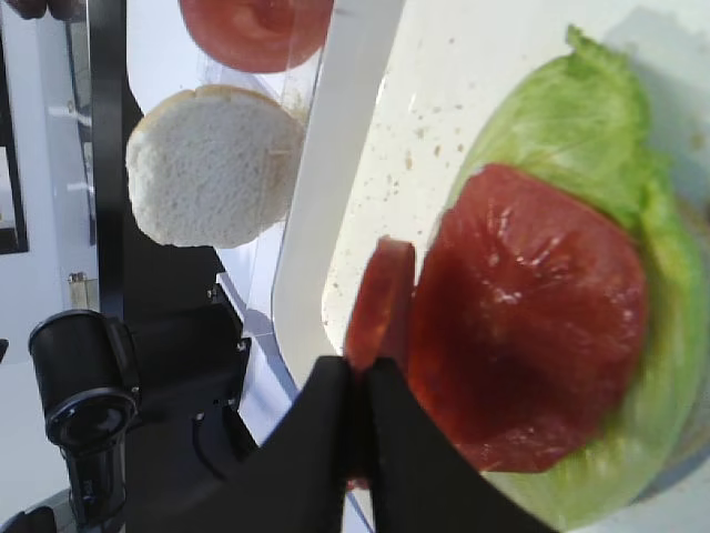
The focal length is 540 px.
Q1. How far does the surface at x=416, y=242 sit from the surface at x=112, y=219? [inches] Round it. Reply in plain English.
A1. Approximately 29 inches.

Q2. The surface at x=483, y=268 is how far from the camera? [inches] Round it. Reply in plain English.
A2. About 5 inches.

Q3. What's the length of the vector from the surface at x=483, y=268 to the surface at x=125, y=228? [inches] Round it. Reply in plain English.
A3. approx 32 inches

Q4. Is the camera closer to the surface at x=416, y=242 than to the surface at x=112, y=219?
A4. yes

